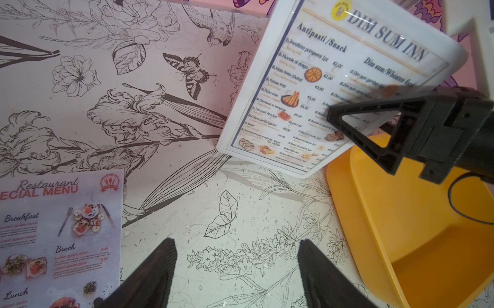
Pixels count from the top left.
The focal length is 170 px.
How far ahead of the fingertips, along the gripper's axis, is the yellow tray at pixel (401,225)?
A: 18.1cm
B: 8.9cm
C: 12.7cm
A: 18.1cm
Estimate how far the yellow tray at pixel (401,225) sits to the left or right of the gripper tips.
A: right: 32.1cm
B: left: 32.1cm
A: right: 32.1cm
